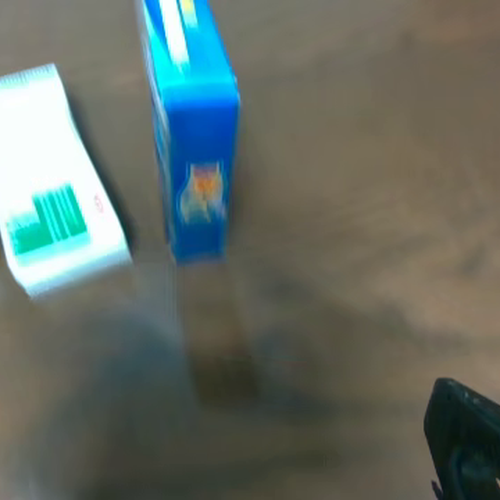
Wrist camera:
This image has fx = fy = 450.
[INFO] gripper-frame in-plane fingertip move to the blue box near 193,82 (mm): 3 to the left and 59 up
[INFO] the blue box near 193,82 distance from viewpoint (mm): 144
